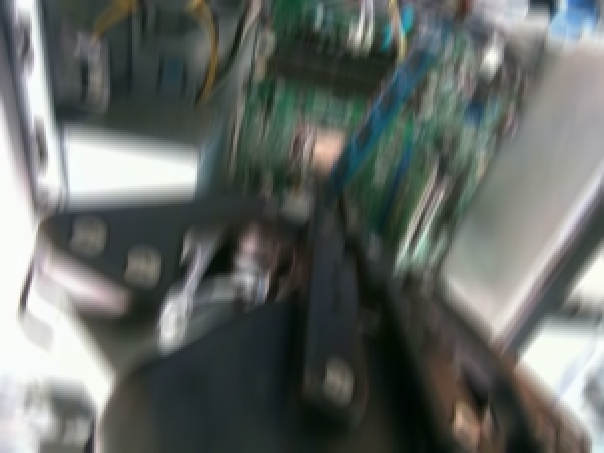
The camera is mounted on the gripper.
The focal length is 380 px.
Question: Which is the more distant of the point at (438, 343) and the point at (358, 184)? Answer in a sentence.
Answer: The farther one is the point at (358, 184).

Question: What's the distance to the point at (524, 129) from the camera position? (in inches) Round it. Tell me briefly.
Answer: Maybe 13 inches.

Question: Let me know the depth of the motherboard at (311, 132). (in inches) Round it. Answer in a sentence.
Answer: The depth is 14 inches.

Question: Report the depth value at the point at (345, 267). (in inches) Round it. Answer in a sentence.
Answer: Its depth is about 4 inches.

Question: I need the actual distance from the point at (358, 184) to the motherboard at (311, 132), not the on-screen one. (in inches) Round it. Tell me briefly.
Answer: Estimated: 3 inches.

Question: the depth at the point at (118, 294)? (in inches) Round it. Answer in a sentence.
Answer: I'd say 3 inches.

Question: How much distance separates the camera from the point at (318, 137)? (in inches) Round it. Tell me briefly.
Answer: 14 inches.

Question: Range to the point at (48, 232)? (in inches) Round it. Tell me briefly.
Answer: Depth: 3 inches.

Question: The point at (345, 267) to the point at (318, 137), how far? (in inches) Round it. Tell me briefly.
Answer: 11 inches

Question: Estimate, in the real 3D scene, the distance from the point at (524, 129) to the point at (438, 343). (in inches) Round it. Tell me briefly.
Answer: ~12 inches

